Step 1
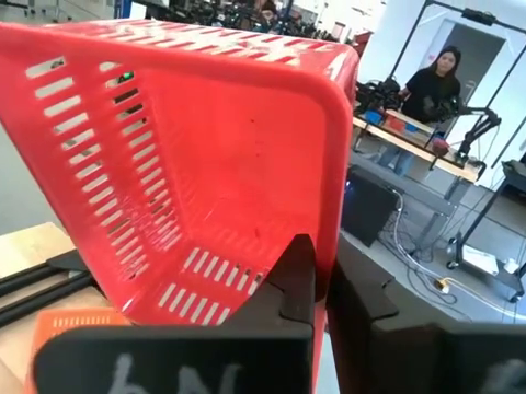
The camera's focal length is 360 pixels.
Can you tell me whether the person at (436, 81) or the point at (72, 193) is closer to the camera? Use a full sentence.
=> In this photo, of the person at (436, 81) and the point at (72, 193), the one closer to the camera is the point at (72, 193).
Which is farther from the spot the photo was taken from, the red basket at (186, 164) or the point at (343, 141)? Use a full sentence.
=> Between the red basket at (186, 164) and the point at (343, 141), the more distant from the lens is the red basket at (186, 164).
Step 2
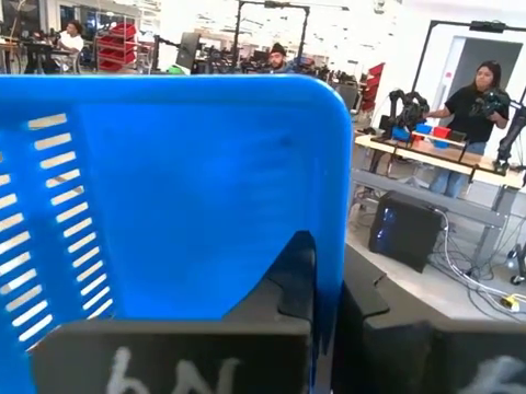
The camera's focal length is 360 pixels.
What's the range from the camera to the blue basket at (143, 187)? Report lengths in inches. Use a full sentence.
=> Measured from the camera, the blue basket at (143, 187) is 7.0 in away.
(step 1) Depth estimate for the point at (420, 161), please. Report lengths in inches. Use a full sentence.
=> The camera sees the point at (420, 161) at a depth of 114.5 in.
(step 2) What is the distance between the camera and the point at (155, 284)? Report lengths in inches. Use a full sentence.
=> Along the camera's viewing axis, the point at (155, 284) is 7.5 in out.
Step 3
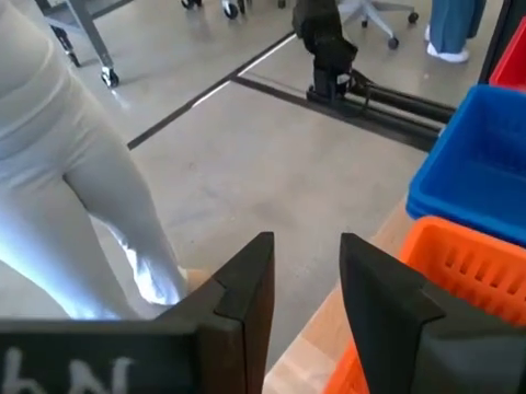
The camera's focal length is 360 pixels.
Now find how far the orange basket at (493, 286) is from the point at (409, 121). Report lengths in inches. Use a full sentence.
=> The point at (409, 121) and the orange basket at (493, 286) are 15.5 in apart.
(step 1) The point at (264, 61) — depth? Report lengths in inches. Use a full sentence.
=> The z-distance from the camera to the point at (264, 61) is 2.8 in.
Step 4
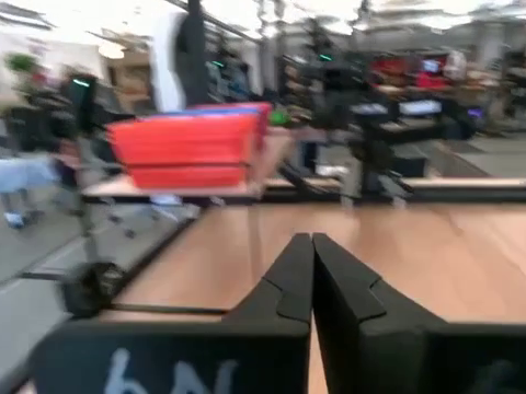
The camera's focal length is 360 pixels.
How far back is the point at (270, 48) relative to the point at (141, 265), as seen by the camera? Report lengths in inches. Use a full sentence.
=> Relative to the camera, the point at (270, 48) is deeper than the point at (141, 265) by 89.9 in.
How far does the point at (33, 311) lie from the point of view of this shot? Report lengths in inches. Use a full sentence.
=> In this image, the depth of the point at (33, 311) is roughly 65.5 in.
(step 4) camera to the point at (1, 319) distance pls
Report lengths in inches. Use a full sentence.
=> The estimated depth of the point at (1, 319) from the camera is 63.9 in.
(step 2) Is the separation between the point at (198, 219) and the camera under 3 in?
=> No.
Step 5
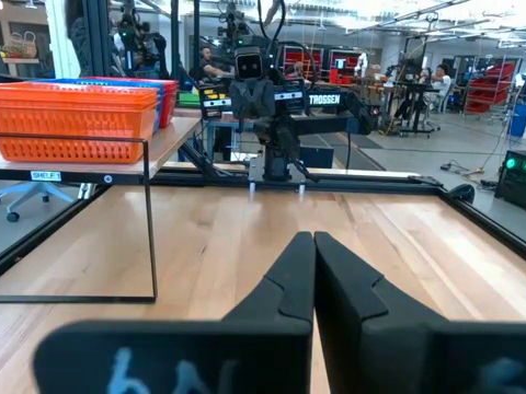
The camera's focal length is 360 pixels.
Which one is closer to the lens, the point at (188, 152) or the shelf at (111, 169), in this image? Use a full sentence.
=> In the depth comparison of the point at (188, 152) and the shelf at (111, 169), the closer one is the shelf at (111, 169).
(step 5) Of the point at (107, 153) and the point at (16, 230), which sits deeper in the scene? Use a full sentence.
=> Of the point at (107, 153) and the point at (16, 230), the one sitting further away is the point at (16, 230).
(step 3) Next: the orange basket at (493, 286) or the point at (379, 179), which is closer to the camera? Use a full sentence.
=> From the camera's viewpoint, the closer of the orange basket at (493, 286) and the point at (379, 179) is the orange basket at (493, 286).
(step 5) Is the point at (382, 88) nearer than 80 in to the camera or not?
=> No.
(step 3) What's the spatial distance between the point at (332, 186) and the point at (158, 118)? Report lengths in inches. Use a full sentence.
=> The point at (158, 118) lies at a distance from the point at (332, 186) of about 44.1 in.
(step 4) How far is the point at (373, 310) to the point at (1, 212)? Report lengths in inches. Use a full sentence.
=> Measured in 3D, the distance from the point at (373, 310) to the point at (1, 212) is 147.9 in.
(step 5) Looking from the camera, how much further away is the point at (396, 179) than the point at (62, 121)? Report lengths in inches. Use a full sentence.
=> The range offset of the point at (396, 179) beyond the point at (62, 121) is 19.4 in.
